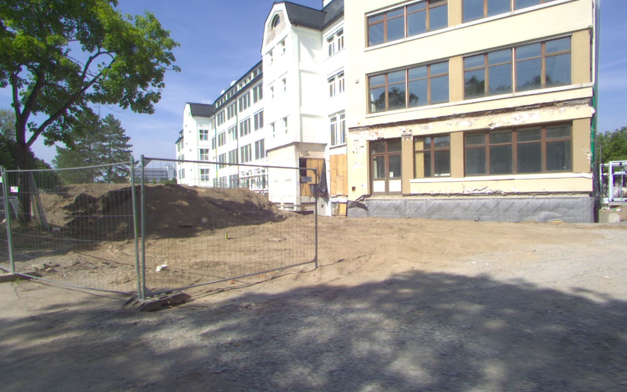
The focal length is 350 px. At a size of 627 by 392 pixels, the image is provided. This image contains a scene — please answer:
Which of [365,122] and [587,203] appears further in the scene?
[365,122]

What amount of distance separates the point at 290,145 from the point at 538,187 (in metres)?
22.9

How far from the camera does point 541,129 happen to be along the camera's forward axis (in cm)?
1904

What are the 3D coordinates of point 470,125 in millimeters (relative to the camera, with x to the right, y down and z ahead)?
(8907, -3858, 20070)

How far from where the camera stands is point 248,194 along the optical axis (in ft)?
80.0

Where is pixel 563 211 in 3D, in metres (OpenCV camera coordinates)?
(12.65, 0.77, 17.90)

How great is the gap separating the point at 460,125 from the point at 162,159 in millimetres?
19012

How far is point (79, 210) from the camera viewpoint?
16673 millimetres

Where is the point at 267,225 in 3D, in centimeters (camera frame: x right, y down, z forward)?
(-197, 124, 1529)

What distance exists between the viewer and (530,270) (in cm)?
678

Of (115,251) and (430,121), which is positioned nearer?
(115,251)

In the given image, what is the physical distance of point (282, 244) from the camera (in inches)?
390

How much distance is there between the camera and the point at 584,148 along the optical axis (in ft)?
57.3

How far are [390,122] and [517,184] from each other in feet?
26.2

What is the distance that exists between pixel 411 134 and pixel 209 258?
16.8 m

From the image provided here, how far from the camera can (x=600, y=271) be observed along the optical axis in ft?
21.4

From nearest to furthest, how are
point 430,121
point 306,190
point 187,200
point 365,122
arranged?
point 187,200, point 430,121, point 365,122, point 306,190

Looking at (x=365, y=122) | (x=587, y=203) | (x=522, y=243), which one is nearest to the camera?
(x=522, y=243)

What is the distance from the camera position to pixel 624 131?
217 feet

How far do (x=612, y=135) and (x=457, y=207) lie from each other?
67.8m

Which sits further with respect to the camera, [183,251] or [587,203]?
[587,203]

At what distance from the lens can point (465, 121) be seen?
20.3 metres

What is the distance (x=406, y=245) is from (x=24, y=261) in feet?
30.7
